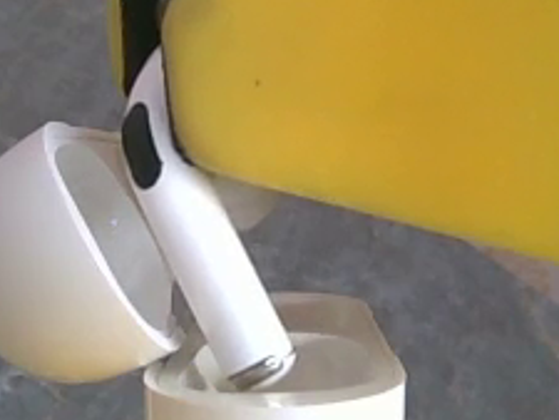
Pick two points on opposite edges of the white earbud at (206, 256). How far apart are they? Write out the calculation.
Real size ≈ 2.7 cm
Endpoints: (132, 89), (262, 382)
Size in the image = sqrt((262 - 132)^2 + (382 - 89)^2) = 321 px
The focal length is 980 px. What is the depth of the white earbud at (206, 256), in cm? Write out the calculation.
Depth = focal length * real size / size in the image = 980 * 2.7 / 321 = 8.2 cm
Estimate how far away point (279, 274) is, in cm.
59.6
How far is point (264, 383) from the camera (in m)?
0.076
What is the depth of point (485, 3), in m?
0.070
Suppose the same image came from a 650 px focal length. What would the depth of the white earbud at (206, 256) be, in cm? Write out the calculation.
Depth = focal length * real size / size in the image = 650 * 2.7 / 321 = 5.5 cm
